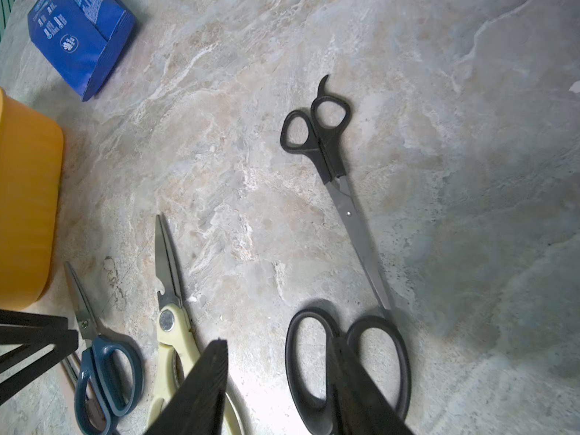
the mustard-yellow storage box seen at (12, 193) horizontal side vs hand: left
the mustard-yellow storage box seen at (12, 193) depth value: 25.6 cm
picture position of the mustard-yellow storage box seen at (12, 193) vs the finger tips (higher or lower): higher
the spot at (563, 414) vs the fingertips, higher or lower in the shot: lower
